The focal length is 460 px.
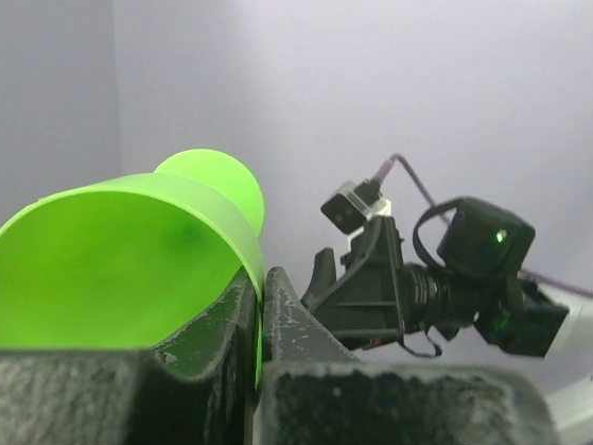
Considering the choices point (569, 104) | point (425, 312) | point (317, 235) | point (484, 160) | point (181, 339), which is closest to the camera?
point (181, 339)

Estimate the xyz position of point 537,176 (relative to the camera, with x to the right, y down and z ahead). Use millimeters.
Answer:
(359, -68, 689)

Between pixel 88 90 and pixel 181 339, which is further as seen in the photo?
pixel 88 90

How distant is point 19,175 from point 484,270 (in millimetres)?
701

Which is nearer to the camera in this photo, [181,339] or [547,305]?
[181,339]

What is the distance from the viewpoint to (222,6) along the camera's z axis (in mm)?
763

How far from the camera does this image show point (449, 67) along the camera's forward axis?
0.679 metres

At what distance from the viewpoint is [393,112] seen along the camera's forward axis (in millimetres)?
728

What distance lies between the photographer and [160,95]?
0.862 meters

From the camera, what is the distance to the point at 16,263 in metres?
0.132

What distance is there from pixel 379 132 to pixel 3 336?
67.7 cm

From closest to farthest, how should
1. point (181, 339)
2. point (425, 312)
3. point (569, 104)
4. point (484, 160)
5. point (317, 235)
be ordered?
point (181, 339)
point (425, 312)
point (569, 104)
point (484, 160)
point (317, 235)

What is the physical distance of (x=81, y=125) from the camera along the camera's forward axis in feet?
2.701

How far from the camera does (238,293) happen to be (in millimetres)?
115

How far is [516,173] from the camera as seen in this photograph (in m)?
0.697

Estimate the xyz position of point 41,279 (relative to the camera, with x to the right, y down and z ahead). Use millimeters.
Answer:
(-82, 18, 145)

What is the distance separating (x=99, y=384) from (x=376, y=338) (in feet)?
1.128

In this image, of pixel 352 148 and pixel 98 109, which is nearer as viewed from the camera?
pixel 352 148

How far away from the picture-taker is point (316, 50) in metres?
0.735

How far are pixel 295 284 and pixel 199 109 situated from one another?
1.242ft

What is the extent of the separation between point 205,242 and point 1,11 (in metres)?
0.668

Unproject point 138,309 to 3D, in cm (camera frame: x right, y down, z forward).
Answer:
(-6.2, 3.4, 17.9)

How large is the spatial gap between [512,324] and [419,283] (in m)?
0.098
